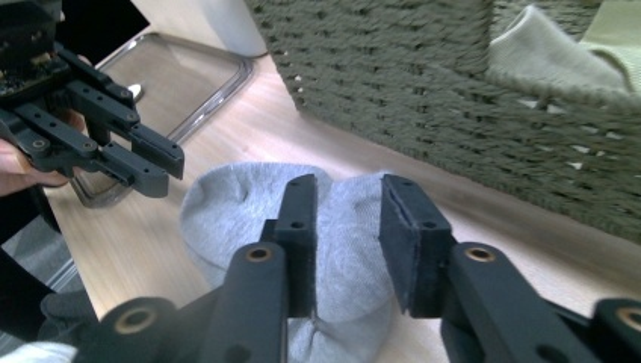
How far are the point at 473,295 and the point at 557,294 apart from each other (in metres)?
0.108

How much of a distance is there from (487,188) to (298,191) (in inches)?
4.88

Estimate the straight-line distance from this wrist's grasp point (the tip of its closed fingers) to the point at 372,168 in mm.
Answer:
100

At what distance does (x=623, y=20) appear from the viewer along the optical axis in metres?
0.199

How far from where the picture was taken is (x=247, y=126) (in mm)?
280

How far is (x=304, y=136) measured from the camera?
0.812 ft

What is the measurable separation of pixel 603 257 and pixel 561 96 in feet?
0.249

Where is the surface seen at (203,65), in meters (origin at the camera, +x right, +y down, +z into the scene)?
(-0.132, -0.129, 0.370)

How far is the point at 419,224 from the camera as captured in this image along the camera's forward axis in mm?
77

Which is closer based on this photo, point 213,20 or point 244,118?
point 244,118

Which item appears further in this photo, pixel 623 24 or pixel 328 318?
pixel 623 24

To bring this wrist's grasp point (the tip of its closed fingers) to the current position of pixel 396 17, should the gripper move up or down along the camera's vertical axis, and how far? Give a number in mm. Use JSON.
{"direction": "up", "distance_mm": 74}

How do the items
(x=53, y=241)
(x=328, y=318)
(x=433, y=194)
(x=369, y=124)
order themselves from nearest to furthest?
(x=328, y=318), (x=433, y=194), (x=369, y=124), (x=53, y=241)

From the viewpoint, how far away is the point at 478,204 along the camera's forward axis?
17.1 cm

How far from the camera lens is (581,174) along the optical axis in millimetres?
130

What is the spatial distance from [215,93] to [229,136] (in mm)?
72

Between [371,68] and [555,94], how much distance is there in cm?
8.3

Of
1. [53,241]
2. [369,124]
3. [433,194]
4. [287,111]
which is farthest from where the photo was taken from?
[53,241]

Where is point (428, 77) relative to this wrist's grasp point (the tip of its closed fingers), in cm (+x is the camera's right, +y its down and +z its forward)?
(4.0, -5.3, 3.5)

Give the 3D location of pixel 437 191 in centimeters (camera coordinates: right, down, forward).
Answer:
(6.6, 0.6, 18.4)

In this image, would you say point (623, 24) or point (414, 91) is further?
point (623, 24)

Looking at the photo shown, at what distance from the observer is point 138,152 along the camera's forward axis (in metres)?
0.214

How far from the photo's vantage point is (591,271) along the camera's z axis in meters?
0.137

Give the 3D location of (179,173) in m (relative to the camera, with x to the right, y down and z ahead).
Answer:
(-0.091, -0.005, 0.211)

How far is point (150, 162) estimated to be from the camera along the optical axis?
0.194 meters

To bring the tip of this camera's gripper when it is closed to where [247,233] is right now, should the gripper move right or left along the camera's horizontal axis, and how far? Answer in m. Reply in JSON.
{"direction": "left", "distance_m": 0.053}

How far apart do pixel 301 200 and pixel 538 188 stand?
12.2cm
